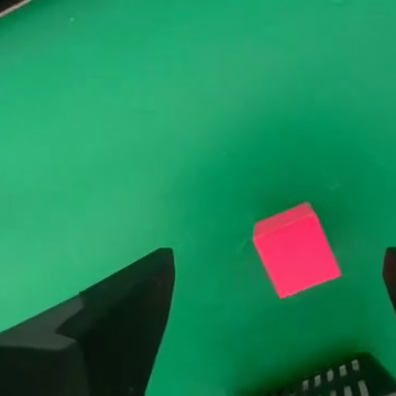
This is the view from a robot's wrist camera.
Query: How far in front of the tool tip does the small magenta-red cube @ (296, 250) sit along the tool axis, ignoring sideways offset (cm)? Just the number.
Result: 4.2
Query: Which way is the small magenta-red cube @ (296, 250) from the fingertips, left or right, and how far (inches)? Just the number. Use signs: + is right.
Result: +0.4
